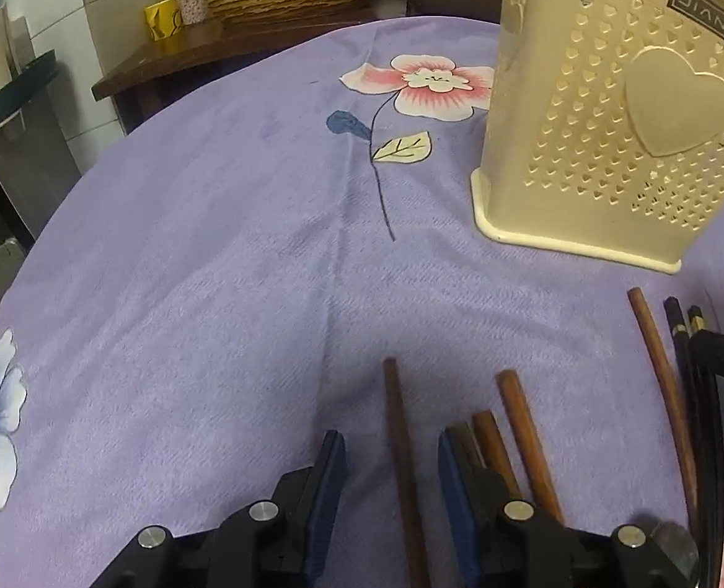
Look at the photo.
The surface at <232, 92> appears at a camera distance of 0.302 metres.
Between the surface at <196, 549> and the surface at <685, 370>, the greater distance from the camera belongs to the surface at <685, 370>.
The z-distance from the camera to the surface at <118, 364> is 0.143 metres.
The depth at the surface at <272, 268> is 0.169 metres.
The depth of the surface at <93, 320> is 0.159 metres.
